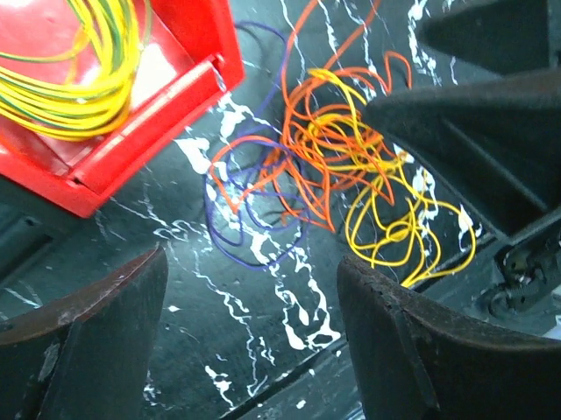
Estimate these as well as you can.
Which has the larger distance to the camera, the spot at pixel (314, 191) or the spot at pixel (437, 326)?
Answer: the spot at pixel (314, 191)
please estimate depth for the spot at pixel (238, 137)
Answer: 251 mm
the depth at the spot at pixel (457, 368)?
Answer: 63 mm
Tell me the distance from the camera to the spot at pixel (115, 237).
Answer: 232 mm
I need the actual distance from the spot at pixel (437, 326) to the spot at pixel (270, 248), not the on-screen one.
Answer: 200 mm
